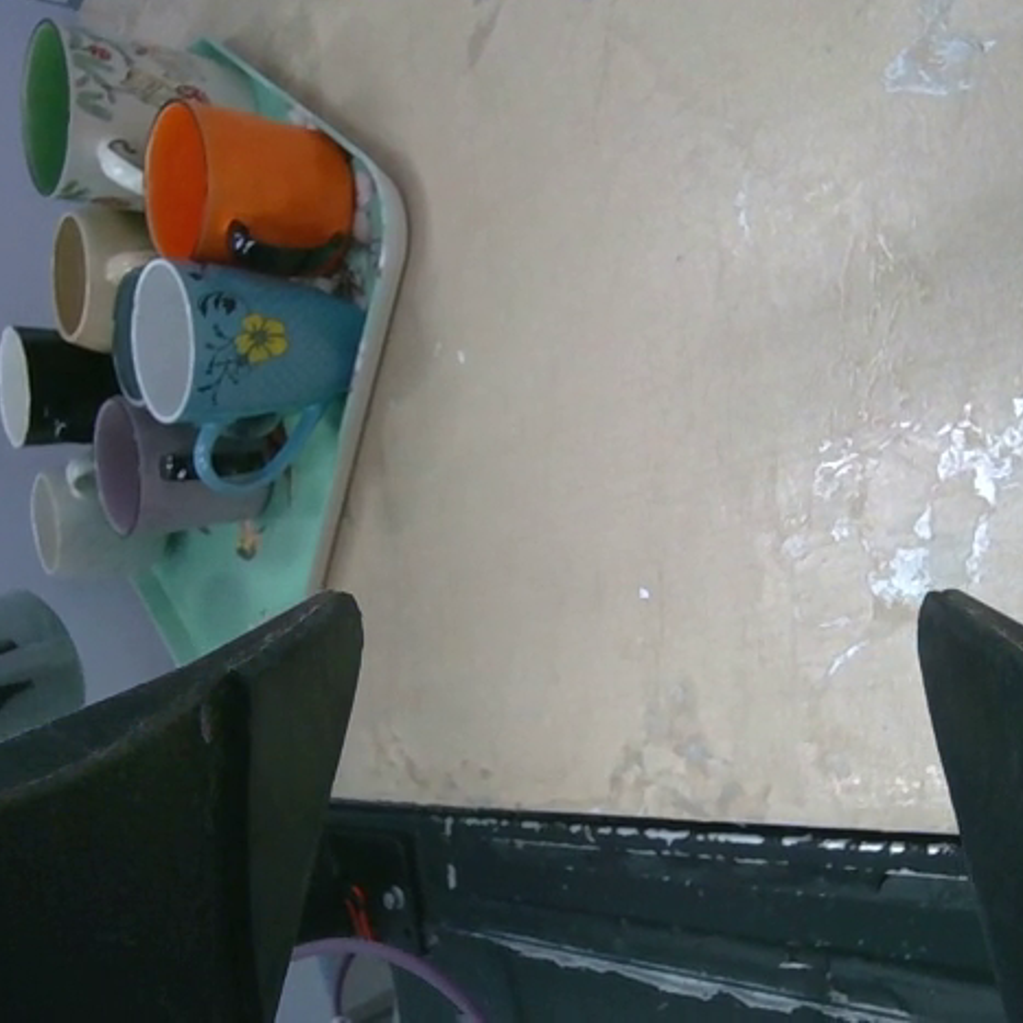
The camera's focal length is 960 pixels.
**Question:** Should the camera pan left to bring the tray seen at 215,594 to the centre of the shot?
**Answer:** yes

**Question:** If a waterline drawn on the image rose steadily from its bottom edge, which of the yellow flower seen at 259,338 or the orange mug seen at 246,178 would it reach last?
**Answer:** the orange mug

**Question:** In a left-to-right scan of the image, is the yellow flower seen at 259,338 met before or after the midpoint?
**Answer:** before

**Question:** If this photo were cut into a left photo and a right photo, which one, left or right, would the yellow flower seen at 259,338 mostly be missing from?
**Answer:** right

